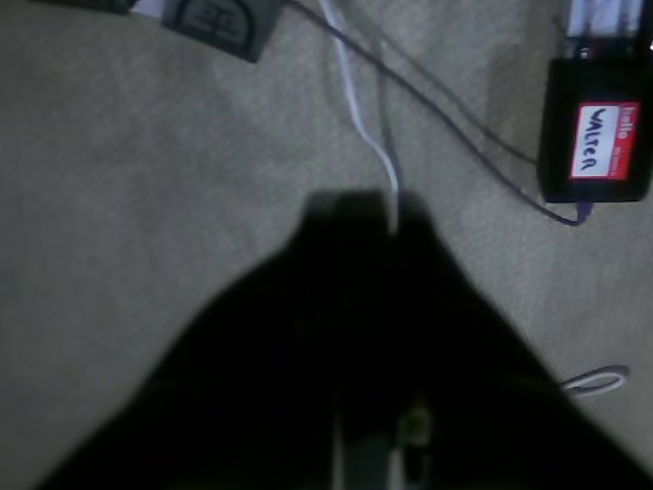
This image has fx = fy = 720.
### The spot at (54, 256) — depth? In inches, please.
About 33.0 inches.

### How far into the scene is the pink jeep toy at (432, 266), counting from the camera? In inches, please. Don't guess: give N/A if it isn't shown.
N/A

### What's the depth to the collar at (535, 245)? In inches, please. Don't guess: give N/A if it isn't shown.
N/A

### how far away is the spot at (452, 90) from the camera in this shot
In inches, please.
About 28.1 inches.

